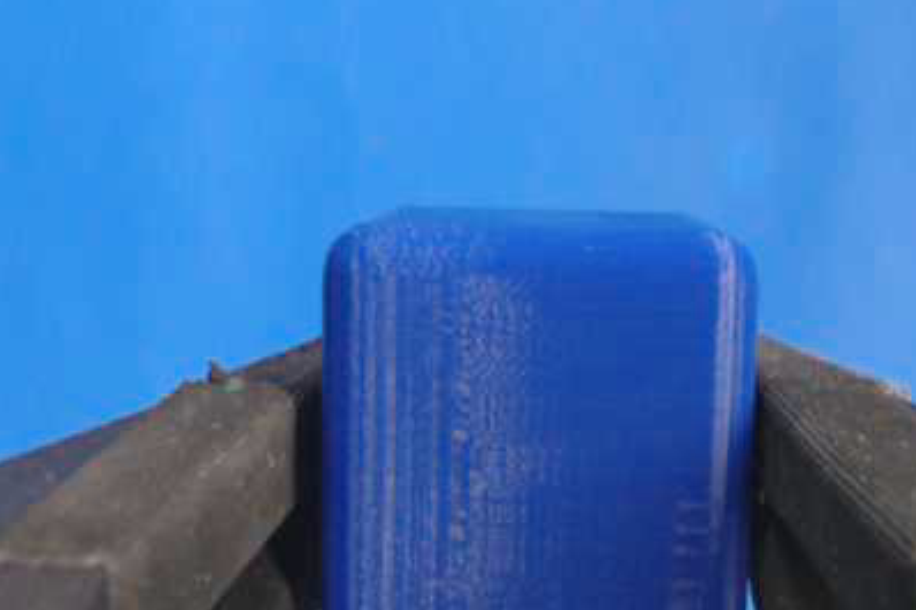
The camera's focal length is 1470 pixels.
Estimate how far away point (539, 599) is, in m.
0.12
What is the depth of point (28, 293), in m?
0.35
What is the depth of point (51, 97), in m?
0.34
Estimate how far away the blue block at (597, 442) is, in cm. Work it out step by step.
Actual span ≈ 3.7 cm
Edges: (326, 435), (752, 446)
Span in the image = √((752 − 326)² + (446 − 435)²) = 426 px
Distance = focal length × actual span ÷ span in the image = 1470 × 3.7 ÷ 426 = 12.8 cm
